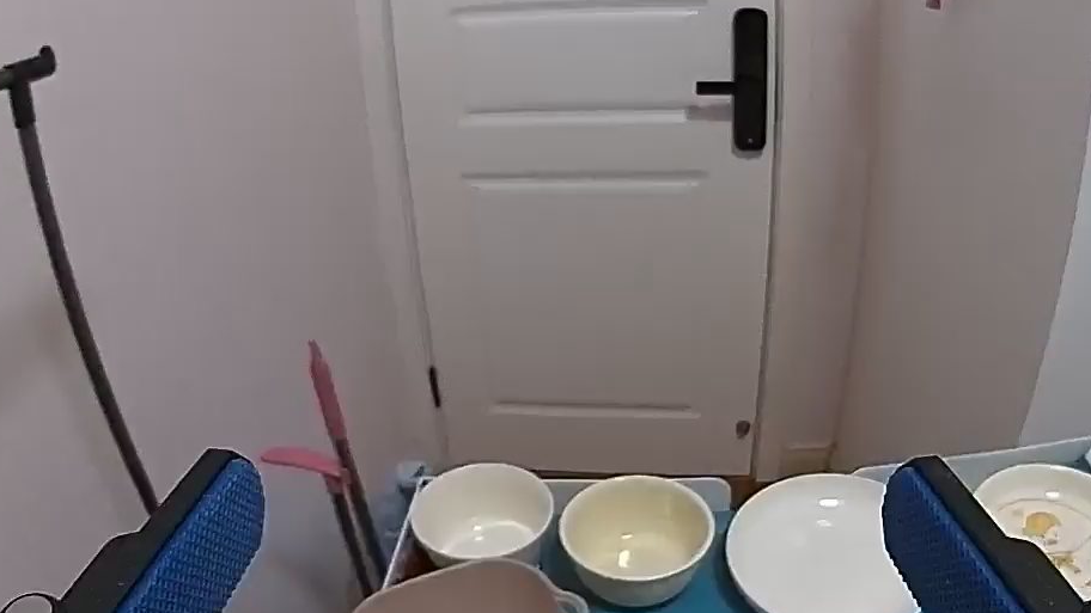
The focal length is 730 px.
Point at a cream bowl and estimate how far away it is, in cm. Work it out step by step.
Position in the image: (637, 540)
Edge pixels: (560, 542), (713, 542)
Size in pixels = 713 − 560 = 153 px
Real size ≈ 11.1 cm
Distance = focal length × real size ÷ size in pixels = 730 × 11.1 ÷ 153 = 53.0 cm
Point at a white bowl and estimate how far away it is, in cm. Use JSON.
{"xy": [482, 516], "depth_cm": 55.0}
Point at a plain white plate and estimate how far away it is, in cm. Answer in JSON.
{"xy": [816, 570], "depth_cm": 49.5}
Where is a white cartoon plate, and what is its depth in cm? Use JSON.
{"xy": [1061, 528], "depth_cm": 46.4}
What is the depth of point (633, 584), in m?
0.462
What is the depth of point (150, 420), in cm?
67.2
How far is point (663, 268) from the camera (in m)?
1.307
